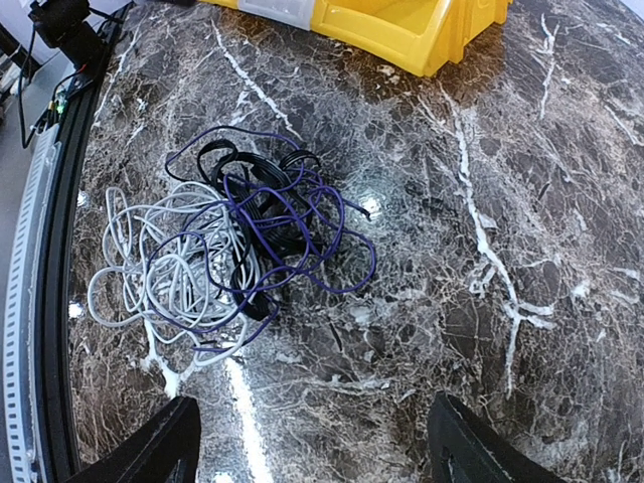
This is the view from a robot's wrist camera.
Robot, how far up or down in your own frame do you need to shift to line up with the yellow bin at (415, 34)?
=> 13.1 centimeters up
Please report the left/right offset of the yellow bin from the gripper.
=> 7.2 centimeters to the right
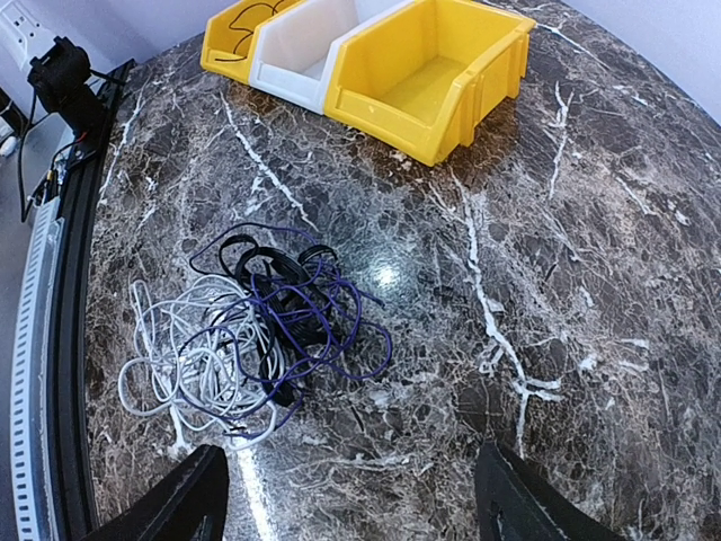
Robot, how far up or down in your own frame do you need to shift to line up with the yellow plastic bin at (421, 76)?
=> 11.4 centimeters up
Please report the left/right offset of the yellow plastic bin at (421, 76) from the gripper.
=> 7.4 centimeters to the right
